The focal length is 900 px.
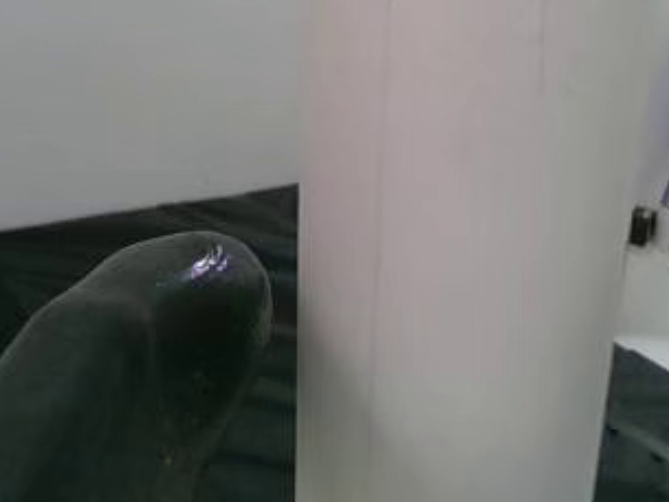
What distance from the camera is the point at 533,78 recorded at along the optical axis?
0.248 feet

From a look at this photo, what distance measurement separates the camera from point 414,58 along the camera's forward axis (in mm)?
78

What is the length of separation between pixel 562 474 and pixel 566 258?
0.02m

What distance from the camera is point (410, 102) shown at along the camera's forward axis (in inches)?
3.11

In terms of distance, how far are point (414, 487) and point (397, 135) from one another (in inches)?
1.35

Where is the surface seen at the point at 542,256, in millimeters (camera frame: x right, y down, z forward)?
(19, 0, 82)

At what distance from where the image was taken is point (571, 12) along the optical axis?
2.91 inches

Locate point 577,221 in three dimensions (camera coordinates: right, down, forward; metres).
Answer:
(0.023, -0.003, 0.082)

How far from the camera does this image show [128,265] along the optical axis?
9.4 centimetres

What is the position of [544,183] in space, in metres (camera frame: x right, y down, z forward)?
(0.019, -0.006, 0.079)

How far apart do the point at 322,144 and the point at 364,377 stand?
2.3 centimetres

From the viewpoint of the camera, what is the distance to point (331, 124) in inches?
3.43

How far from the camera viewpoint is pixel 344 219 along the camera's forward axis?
3.42 inches

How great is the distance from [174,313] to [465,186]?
3.2cm

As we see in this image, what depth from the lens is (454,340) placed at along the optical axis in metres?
0.08

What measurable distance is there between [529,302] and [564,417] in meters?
0.01

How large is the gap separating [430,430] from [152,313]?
2.8 centimetres

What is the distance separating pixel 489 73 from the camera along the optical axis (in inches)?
2.99
